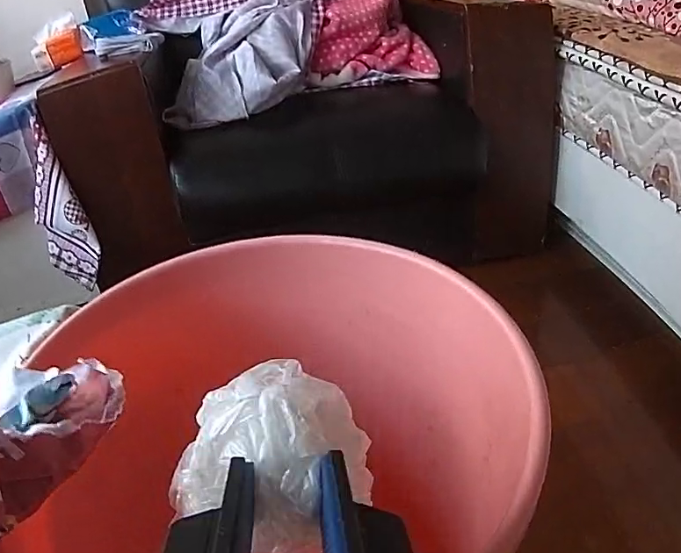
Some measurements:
Point to a black armchair.
Answer: <327, 140>
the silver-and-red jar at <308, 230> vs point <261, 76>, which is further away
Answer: There isn't a silver-and-red jar in this view.
Point <563, 535> vs the pink plastic basin at <415, 351>: is the first one nearer the camera?
Answer: No.
Guess how far point <548, 78> is from the lens.
Answer: Roughly 0.930 m.
What's the camera's distance to point <22, 271>?
Answer: Roughly 0.953 m.
